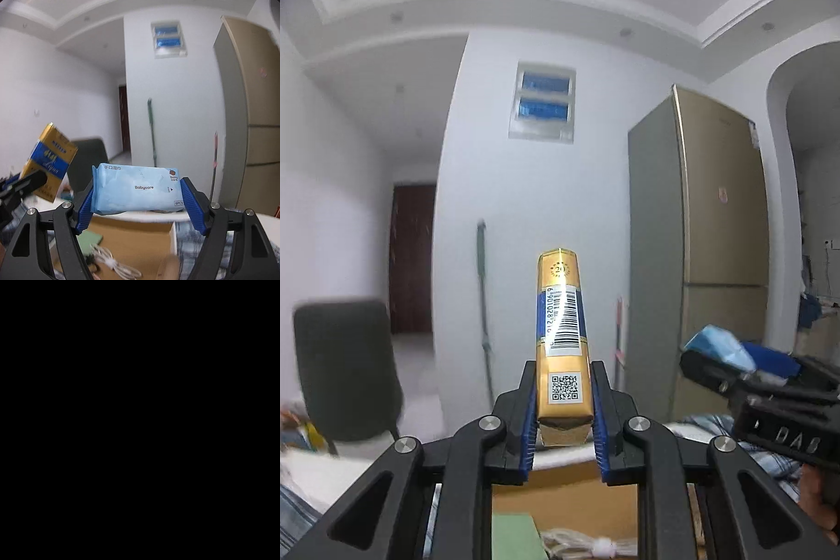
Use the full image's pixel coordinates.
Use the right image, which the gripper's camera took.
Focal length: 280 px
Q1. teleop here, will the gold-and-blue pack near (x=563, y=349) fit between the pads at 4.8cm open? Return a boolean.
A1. true

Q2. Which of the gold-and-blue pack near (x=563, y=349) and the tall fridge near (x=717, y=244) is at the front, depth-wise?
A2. the gold-and-blue pack

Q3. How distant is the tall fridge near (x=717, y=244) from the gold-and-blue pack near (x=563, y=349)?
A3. 41.4in

